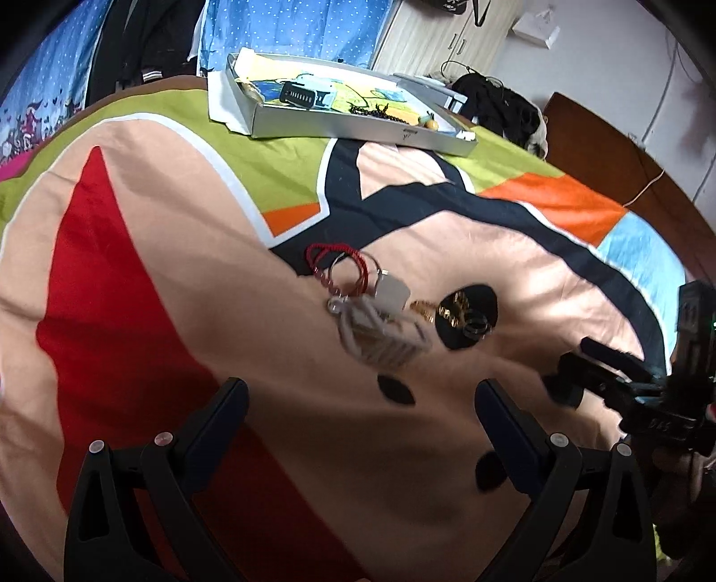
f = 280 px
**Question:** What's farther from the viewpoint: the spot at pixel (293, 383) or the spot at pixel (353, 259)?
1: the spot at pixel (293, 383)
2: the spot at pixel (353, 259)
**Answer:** 2

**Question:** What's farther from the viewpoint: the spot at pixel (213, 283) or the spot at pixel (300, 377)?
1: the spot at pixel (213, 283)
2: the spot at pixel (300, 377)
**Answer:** 1

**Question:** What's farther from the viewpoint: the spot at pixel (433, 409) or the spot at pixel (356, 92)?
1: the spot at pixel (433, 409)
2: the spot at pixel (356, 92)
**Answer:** 2

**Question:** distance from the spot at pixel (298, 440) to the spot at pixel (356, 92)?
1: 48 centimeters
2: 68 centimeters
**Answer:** 1

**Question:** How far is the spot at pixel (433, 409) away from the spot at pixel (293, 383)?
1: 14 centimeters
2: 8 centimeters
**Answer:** 2

